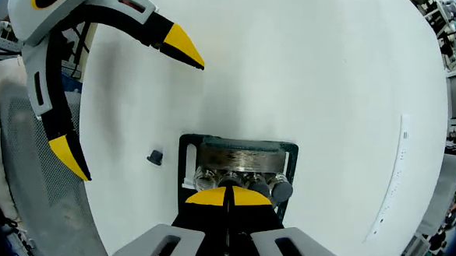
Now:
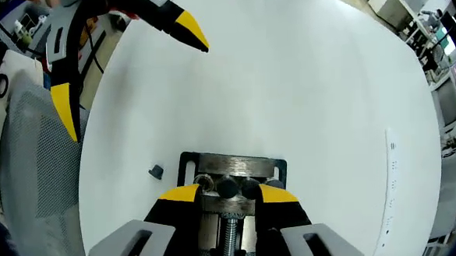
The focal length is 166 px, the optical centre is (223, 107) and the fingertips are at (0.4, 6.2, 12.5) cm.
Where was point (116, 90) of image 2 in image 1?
[106, 70]
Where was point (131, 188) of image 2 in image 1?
[131, 176]
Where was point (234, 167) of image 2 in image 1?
[239, 162]
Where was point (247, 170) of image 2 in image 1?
[254, 165]
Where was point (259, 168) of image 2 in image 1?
[267, 163]
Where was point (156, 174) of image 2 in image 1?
[154, 159]
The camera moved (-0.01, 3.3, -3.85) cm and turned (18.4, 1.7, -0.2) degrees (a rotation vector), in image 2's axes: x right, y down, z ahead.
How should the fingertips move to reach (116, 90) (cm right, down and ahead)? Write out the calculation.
Match in image 1: (106, 70)
Lens distortion: too large to triangulate
Estimated depth ≈ 23.6 cm
Right of the camera ≈ -18.0 cm
Down from the camera ≈ -2.9 cm
From the fingertips = (right, down, depth) - fingertips = (-18.0, -2.9, 23.6) - (0.4, 6.2, 12.5) = (-18.4, -9.1, 11.1) cm
Between the fingers? no
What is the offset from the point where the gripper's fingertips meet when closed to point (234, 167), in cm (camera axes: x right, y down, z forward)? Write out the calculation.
Match in image 1: (239, 162)
Lens distortion: small
Corrected for the turn = (239, 162) rotated by (-18.4, -1.7, 0.2) degrees = (236, 231)
Disparity in y = 231 - 167 = 64 px
Pixels from centre = 231 - 107 = 124 px
Depth = (focal length · move down - pixels from centre · move ahead) / disparity = (166 · 3.3 - 124 · (-3.85)) / 64 = (547.8 - (-477.4)) / 64 = 1025.2 / 64 = 16.0 cm
Right of the camera ≈ 1.1 cm
Down from the camera ≈ 6.1 cm
From the fingertips = (right, down, depth) - fingertips = (1.1, 6.1, 16.0) - (0.4, 6.2, 12.5) = (0.7, -0.1, 3.5) cm
Between the fingers? no
